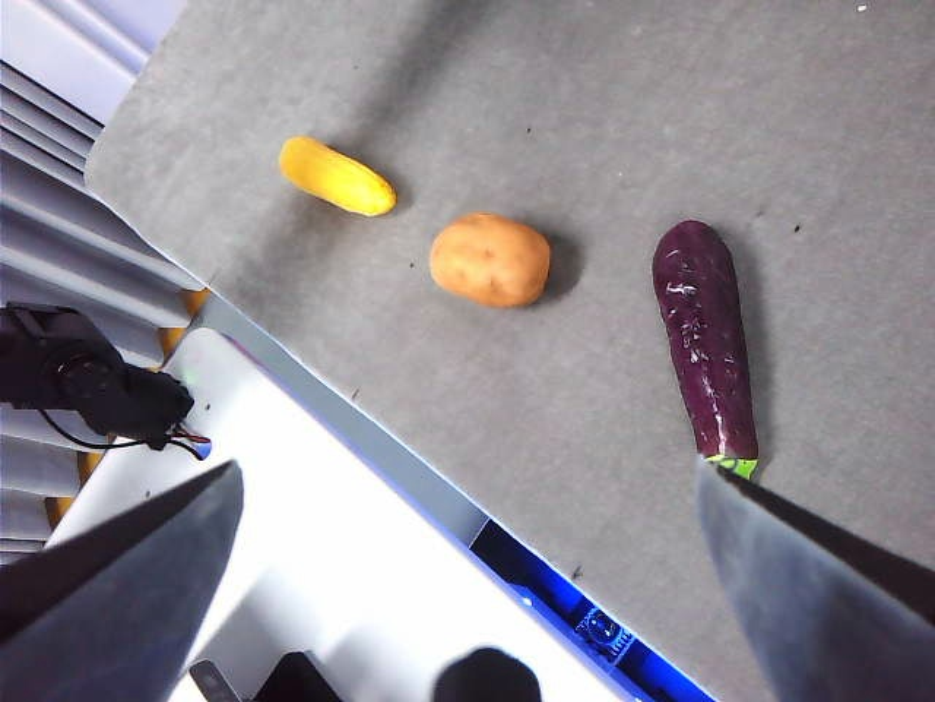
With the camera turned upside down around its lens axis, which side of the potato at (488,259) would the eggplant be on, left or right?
left
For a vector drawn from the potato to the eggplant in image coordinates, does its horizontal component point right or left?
right
